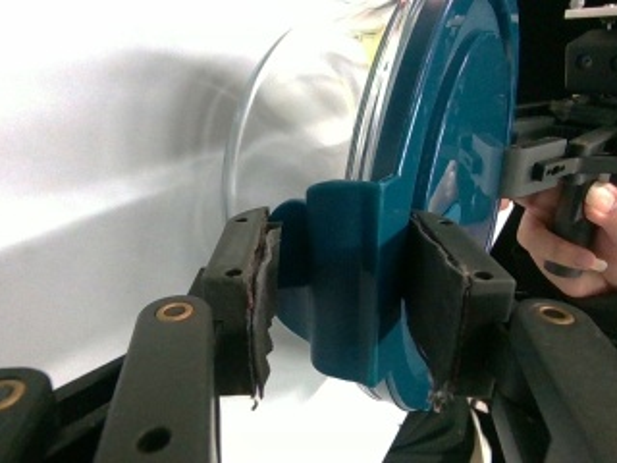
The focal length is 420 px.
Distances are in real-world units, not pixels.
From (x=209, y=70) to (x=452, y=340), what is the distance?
0.16 metres

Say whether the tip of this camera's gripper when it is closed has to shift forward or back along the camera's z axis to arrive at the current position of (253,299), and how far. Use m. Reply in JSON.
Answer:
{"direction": "back", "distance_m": 0.035}

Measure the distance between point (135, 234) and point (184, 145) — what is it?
45 millimetres

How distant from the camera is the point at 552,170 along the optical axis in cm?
19.9

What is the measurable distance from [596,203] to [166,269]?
0.723 feet

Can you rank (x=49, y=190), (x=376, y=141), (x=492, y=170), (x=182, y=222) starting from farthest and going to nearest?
(x=492, y=170) > (x=182, y=222) > (x=49, y=190) > (x=376, y=141)

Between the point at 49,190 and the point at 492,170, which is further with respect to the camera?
the point at 492,170

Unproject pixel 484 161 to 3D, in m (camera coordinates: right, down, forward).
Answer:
(0.076, -0.030, 0.181)

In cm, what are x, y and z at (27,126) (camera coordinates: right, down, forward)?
(-8.4, -3.1, 12.2)

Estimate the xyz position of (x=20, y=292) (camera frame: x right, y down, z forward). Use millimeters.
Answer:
(-77, 16, 109)

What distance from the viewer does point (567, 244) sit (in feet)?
0.87

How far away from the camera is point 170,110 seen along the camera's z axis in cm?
16.4

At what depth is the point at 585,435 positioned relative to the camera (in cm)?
4.4

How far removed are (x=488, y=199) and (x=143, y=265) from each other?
150 mm

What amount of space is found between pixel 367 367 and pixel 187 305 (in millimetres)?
52

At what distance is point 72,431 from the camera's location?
0.188 ft

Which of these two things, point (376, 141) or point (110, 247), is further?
point (110, 247)

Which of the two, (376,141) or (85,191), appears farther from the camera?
(85,191)

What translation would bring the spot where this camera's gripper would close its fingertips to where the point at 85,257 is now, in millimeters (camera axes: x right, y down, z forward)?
(-75, 1, 11)

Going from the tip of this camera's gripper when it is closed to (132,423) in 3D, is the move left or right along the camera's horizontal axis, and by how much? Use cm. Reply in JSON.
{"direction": "left", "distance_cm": 2.8}

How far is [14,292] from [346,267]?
0.09m

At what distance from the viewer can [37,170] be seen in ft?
0.40

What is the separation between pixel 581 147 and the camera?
0.657 feet

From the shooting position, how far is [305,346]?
0.605 ft

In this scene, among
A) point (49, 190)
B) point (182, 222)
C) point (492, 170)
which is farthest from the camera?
point (492, 170)

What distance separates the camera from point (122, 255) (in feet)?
0.44

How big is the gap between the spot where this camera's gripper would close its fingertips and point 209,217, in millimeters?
71
